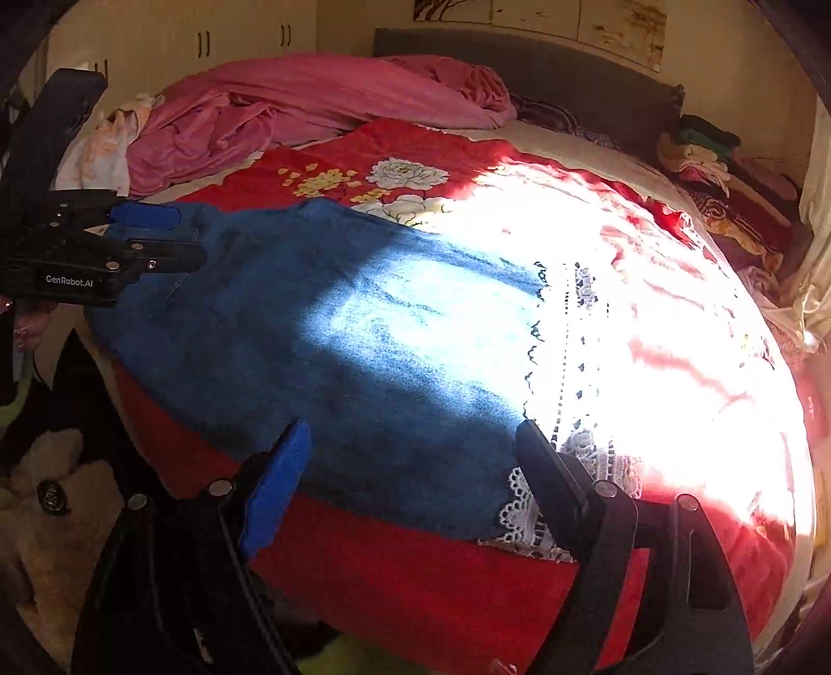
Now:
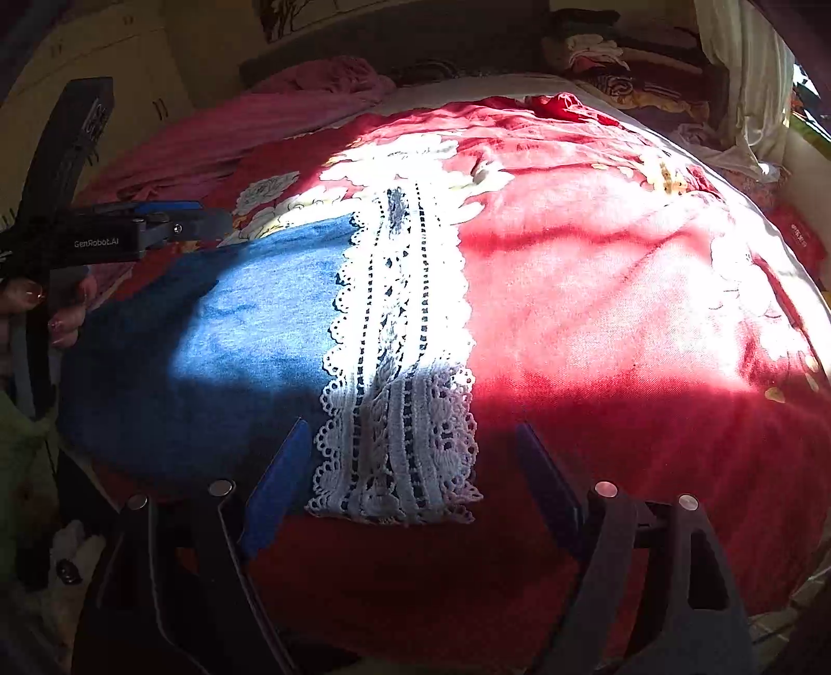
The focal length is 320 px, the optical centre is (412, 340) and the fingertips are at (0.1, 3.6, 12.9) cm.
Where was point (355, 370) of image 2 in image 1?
[552, 427]
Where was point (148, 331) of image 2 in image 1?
[264, 264]
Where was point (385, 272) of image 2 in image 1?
[577, 347]
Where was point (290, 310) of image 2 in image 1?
[482, 338]
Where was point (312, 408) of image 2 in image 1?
[505, 449]
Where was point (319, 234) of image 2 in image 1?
[505, 269]
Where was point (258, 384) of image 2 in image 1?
[443, 402]
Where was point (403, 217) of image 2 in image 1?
[593, 300]
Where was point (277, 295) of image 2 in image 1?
[466, 313]
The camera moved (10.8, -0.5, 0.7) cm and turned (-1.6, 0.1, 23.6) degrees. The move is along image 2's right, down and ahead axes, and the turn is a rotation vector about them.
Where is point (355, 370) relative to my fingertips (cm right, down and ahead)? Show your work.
In image 1: (552, 427)
Lens distortion: too large to triangulate
Depth by eye ≈ 14.3 cm
Right of the camera = (x − centre x) × depth ÷ focal length = (355 − 412) × 14.3 ÷ 320 = -2.5 cm
Down from the camera = (y − centre y) × depth ÷ focal length = (370 − 340) × 14.3 ÷ 320 = 1.3 cm
From the fingertips = (right, down, depth) − fingertips = (-2.5, 1.3, 14.3) − (0.1, 3.6, 12.9) = (-2.6, -2.3, 1.4) cm
Is that point where the fingertips would close? no
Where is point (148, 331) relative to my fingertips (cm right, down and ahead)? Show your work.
In image 1: (264, 264)
Lens distortion: too large to triangulate
Depth by eye ≈ 21.2 cm
Right of the camera ≈ -23.5 cm
Down from the camera ≈ -0.8 cm
From the fingertips = (right, down, depth) − fingertips = (-23.5, -0.8, 21.2) − (0.1, 3.6, 12.9) = (-23.6, -4.4, 8.3) cm
Is that point where the fingertips would close? no
